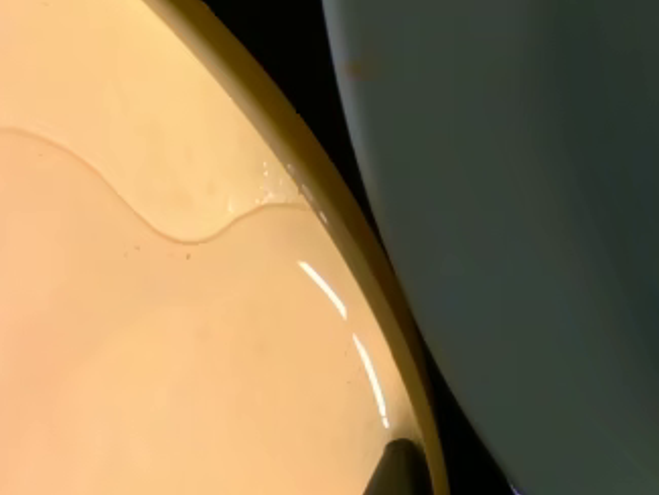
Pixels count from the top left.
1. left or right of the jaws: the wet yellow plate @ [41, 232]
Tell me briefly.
Aligning the TCP with the wet yellow plate @ [41, 232] requires a shift to the left.
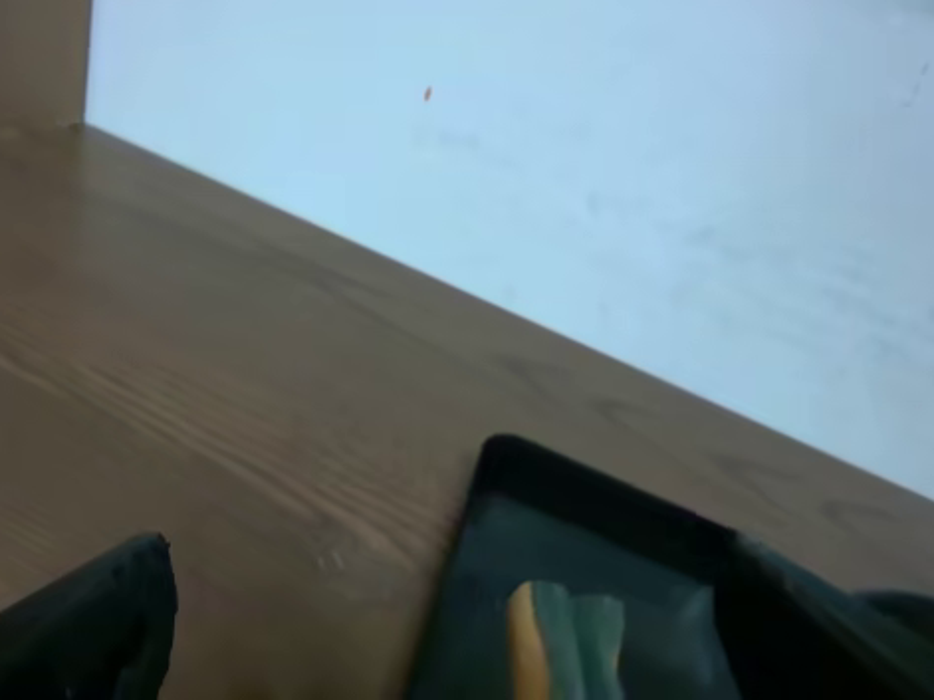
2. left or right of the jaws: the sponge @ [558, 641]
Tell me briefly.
Aligning the TCP with the sponge @ [558, 641] requires a shift to the right.
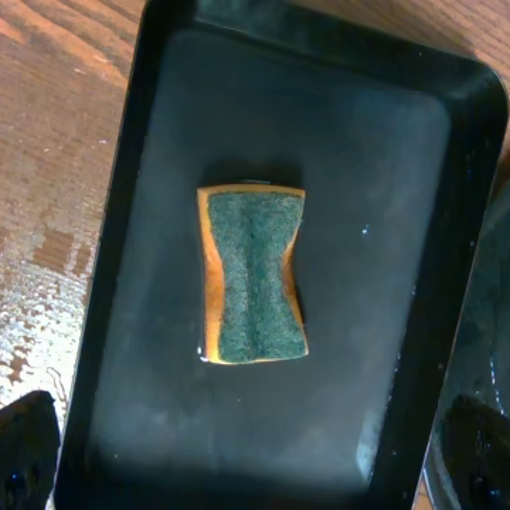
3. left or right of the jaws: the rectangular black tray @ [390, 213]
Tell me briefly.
Aligning the TCP with the rectangular black tray @ [390, 213] requires a shift to the right.
